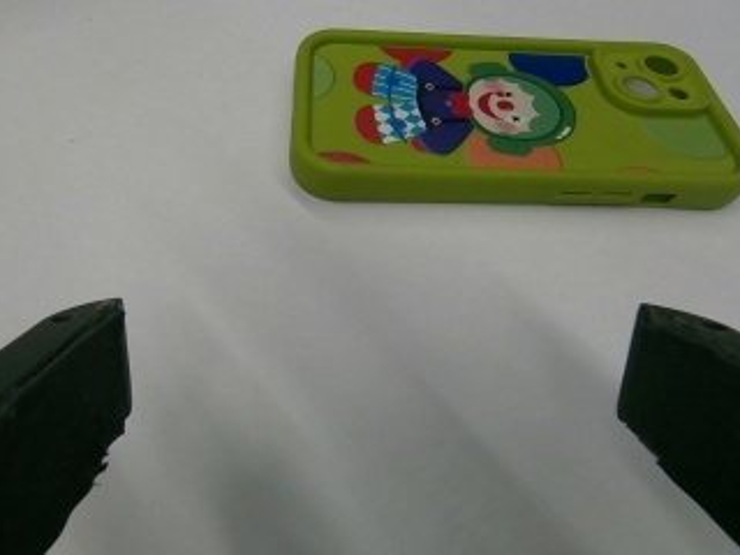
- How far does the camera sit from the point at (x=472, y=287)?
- 15.0 centimetres.
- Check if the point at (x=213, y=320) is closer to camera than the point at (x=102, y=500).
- Nope.
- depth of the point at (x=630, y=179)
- 16.6 centimetres.
